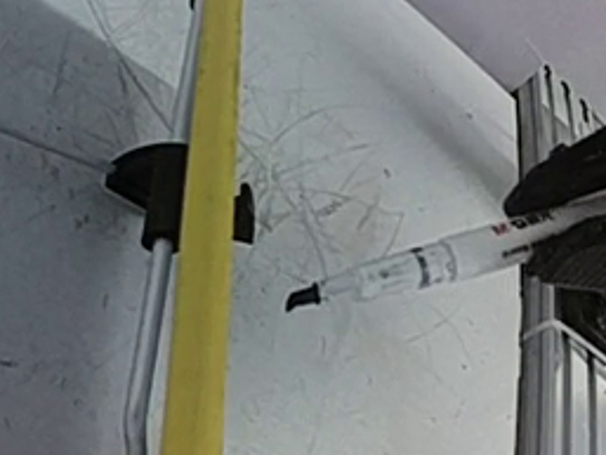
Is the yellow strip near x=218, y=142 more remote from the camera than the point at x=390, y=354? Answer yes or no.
No.
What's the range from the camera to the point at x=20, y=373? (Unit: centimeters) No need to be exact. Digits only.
28
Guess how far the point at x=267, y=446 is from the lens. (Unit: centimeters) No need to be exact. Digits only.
34
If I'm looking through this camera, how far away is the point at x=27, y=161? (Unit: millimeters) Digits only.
329
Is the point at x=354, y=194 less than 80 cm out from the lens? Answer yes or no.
Yes.
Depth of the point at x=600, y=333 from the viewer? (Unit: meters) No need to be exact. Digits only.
0.55
